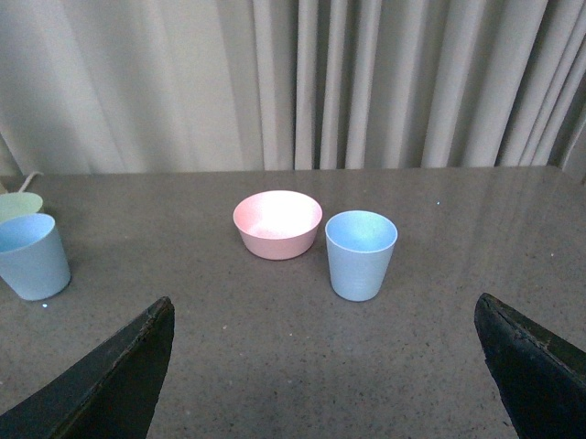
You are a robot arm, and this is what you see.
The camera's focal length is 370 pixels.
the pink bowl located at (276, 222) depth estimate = 21.8 inches
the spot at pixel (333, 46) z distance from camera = 23.1 inches
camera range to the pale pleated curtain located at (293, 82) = 25.3 inches
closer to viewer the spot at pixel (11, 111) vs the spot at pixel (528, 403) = The spot at pixel (528, 403)
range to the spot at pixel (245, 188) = 26.5 inches
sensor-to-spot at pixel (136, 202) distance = 25.0 inches
